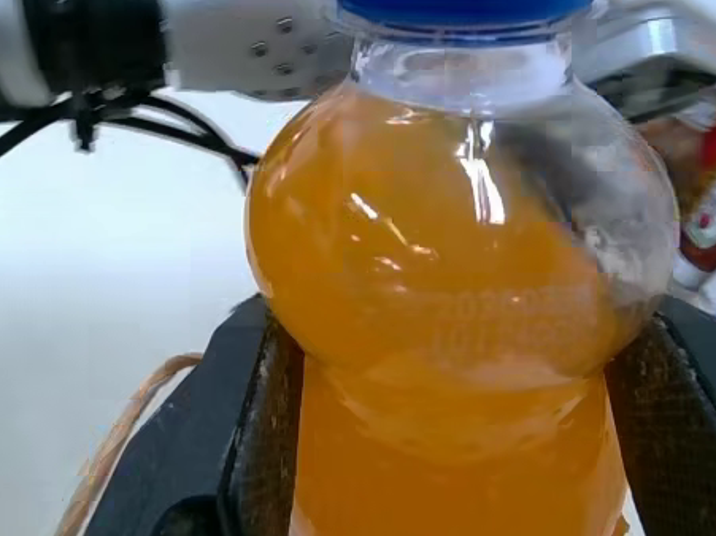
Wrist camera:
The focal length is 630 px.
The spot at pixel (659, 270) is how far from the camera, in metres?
About 0.075 m
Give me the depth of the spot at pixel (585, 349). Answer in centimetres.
About 7.4 cm
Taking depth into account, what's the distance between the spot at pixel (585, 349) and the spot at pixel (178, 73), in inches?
About 7.9 in
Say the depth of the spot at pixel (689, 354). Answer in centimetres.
About 7.2 cm
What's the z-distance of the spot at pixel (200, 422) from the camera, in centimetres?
About 6.7 cm
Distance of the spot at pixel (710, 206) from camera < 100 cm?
Yes
